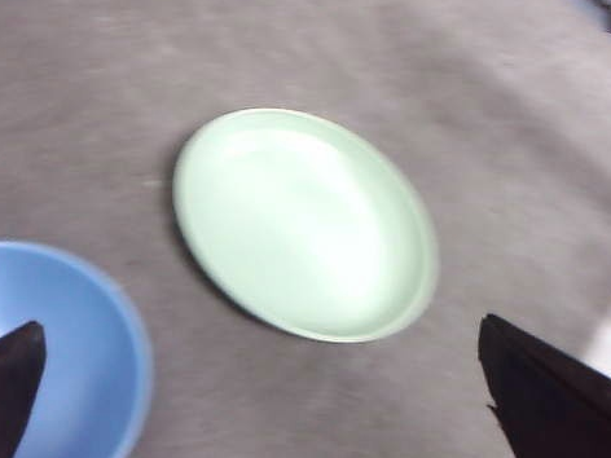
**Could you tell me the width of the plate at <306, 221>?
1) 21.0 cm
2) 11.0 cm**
1

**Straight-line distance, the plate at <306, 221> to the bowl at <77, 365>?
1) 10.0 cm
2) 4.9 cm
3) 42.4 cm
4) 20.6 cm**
4

